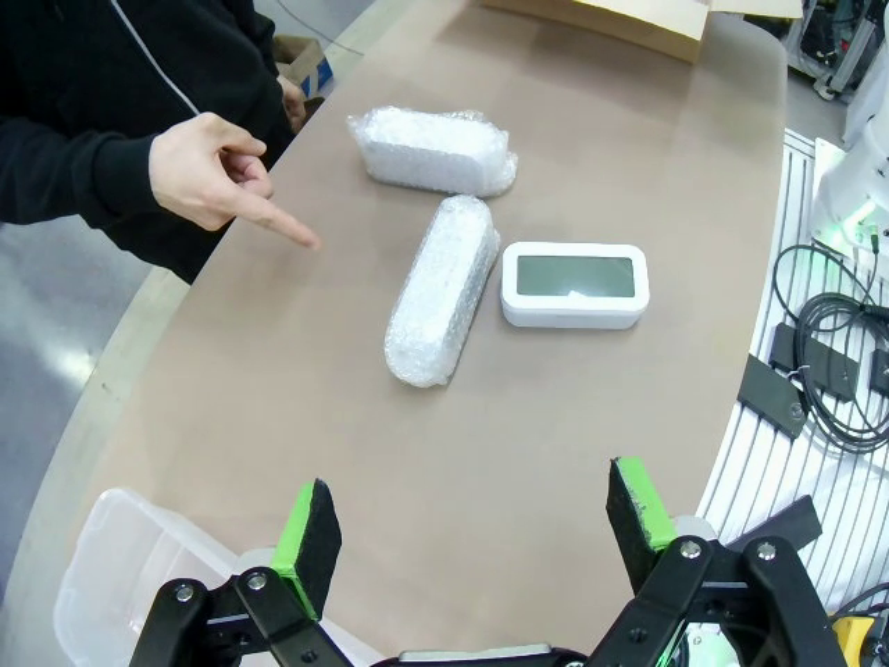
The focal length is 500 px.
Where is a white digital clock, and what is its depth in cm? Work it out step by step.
Position in the image: (563, 285)
Edges: (574, 326), (576, 243)
Size in the image = sqrt((576 - 574)^2 + (326 - 243)^2) = 83 px
Physical size: about 7.8 cm
Depth = focal length * physical size / size in the image = 500 * 7.8 / 83 = 47.0 cm
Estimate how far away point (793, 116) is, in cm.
159.3
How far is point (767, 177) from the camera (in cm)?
50.9
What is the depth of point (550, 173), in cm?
54.1
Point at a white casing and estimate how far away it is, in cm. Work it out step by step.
Position in the image: (575, 311)
Edges: (574, 326), (576, 243)
Size in the image = sqrt((576 - 574)^2 + (326 - 243)^2) = 83 px
Physical size: about 7.8 cm
Depth = focal length * physical size / size in the image = 500 * 7.8 / 83 = 47.0 cm
